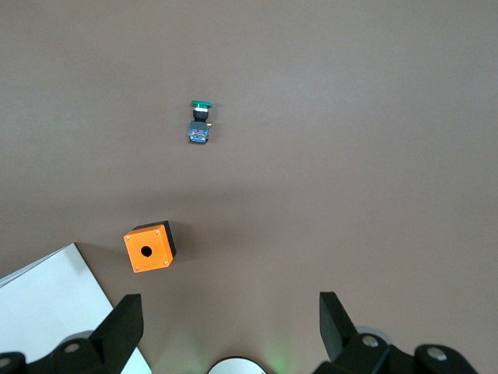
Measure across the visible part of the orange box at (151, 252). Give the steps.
Real size ≈ 8.8 cm
Opposite edges: (144, 225), (156, 268)
Apparent size = √((156 - 144)² + (268 - 225)²) = 45 px
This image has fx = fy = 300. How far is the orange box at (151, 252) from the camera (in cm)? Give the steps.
Depth = focal length · real size / apparent size = 300 · 8.8 / 45 = 58.7 cm
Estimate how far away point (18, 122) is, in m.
0.598
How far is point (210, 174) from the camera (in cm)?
61.7
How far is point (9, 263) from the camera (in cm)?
65.1
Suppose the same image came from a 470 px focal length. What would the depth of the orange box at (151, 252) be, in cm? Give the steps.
Depth = focal length · real size / apparent size = 470 · 8.8 / 45 = 91.9 cm
